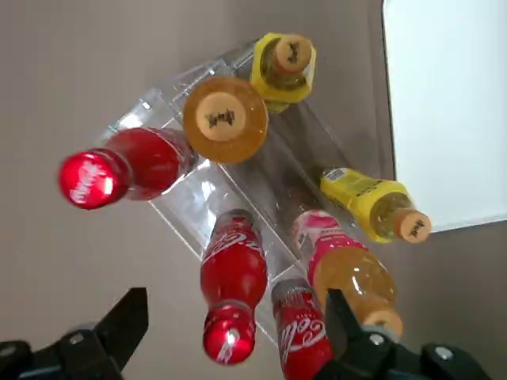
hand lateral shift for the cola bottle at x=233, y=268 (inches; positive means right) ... -0.3
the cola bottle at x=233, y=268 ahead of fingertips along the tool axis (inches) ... 2.0
